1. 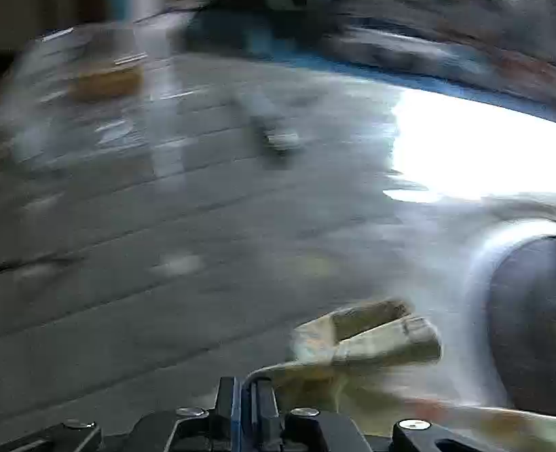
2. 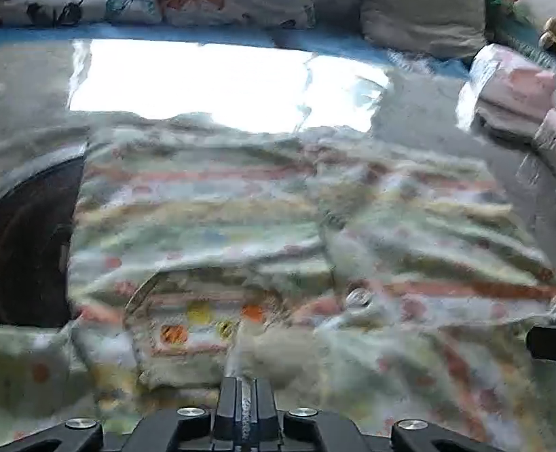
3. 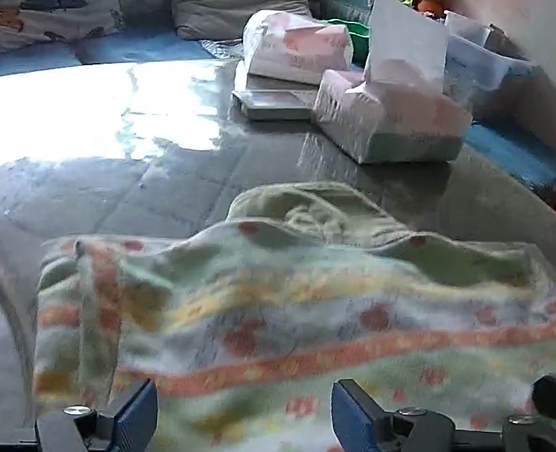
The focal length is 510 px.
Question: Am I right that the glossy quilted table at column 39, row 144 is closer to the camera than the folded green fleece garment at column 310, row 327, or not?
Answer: no

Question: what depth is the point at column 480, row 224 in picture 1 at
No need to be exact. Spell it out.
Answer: thirty-four centimetres

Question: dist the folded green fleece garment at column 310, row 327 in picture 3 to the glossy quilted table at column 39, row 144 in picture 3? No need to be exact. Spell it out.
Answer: twenty-five centimetres

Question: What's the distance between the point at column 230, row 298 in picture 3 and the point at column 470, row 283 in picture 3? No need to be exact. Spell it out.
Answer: sixteen centimetres

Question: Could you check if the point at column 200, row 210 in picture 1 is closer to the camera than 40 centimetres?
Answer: yes

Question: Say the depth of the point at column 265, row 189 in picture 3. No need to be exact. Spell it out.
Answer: thirty-one centimetres

